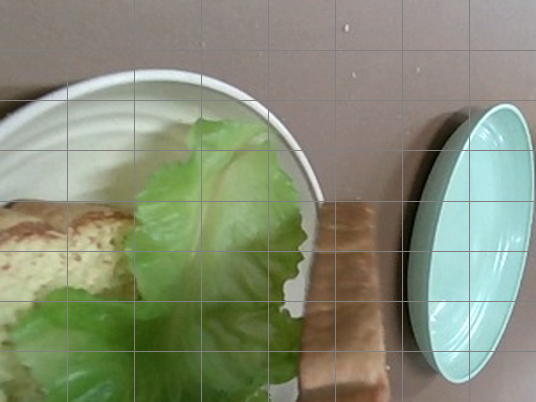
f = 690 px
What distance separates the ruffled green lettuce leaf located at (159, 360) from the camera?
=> 21.7 cm
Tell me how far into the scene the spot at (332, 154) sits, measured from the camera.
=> 34.4 cm
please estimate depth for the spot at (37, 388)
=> 19.6 cm
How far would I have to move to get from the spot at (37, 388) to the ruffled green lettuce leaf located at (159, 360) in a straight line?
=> 3.6 cm
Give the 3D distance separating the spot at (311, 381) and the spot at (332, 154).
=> 22.0 cm
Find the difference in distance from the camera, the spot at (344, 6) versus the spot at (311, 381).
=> 20.2 cm
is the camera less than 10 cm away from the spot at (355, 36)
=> nope
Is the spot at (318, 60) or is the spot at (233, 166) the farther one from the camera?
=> the spot at (318, 60)
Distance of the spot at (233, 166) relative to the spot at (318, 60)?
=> 11.5 cm
